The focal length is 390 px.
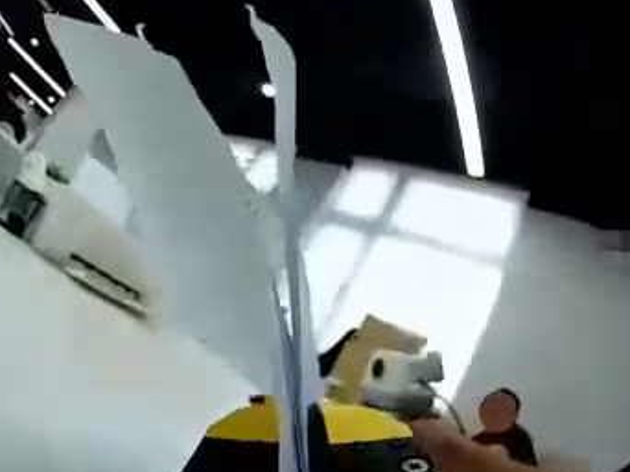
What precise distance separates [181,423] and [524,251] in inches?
111.43

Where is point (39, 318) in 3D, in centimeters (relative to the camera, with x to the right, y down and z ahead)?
(-30.1, 9.4, 34.3)

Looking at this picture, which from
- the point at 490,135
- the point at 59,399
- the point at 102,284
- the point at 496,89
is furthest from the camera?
the point at 490,135

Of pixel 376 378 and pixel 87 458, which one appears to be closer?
pixel 87 458

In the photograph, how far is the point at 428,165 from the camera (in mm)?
3415

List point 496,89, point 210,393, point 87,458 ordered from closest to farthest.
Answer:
point 87,458
point 210,393
point 496,89

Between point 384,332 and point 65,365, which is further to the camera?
point 384,332

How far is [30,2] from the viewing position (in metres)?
3.479

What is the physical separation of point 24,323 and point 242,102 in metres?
4.155

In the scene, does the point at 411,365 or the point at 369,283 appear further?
the point at 369,283

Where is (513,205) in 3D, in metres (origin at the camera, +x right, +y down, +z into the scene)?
(1.595, -0.230, 2.837)

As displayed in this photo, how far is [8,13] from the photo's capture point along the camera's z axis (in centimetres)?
366.9

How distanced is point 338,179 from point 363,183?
0.280 m

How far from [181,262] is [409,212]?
3.203m

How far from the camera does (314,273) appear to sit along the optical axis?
10.743ft

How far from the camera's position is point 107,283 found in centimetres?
82.3

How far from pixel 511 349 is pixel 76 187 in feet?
8.452

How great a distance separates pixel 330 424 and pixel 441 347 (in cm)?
269.4

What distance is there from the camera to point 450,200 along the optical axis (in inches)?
122.28

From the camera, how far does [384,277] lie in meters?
2.998

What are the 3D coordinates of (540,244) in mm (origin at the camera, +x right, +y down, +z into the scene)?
(1700, 77, 2579)

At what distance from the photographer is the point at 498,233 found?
9.115 feet

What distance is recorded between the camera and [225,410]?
50.2cm
